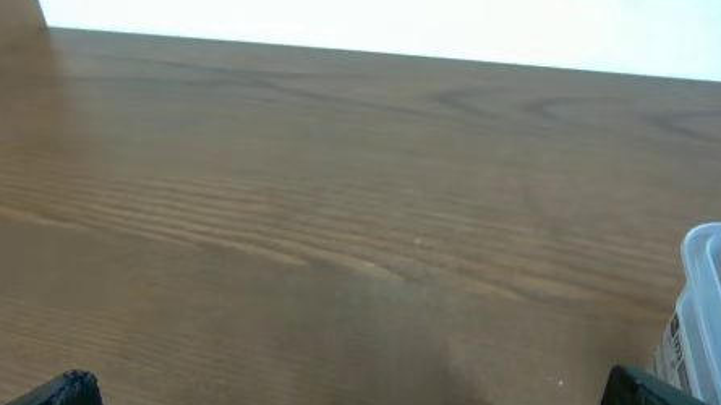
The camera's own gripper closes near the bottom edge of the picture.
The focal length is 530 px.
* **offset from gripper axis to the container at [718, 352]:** right by 12.4 centimetres, then down by 4.4 centimetres
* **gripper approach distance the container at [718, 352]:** 6.2 centimetres
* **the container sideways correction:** right by 12.4 centimetres
